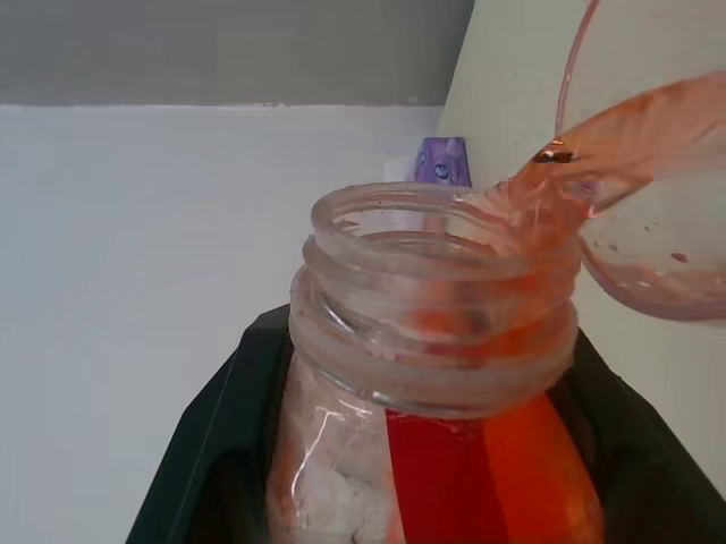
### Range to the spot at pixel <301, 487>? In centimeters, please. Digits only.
6.3

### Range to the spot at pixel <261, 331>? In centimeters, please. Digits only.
7.4

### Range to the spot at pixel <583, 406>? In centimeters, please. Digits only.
6.7

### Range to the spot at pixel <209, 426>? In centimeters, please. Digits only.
6.2

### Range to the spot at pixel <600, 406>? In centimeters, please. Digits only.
6.6

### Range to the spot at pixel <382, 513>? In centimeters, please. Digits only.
6.2

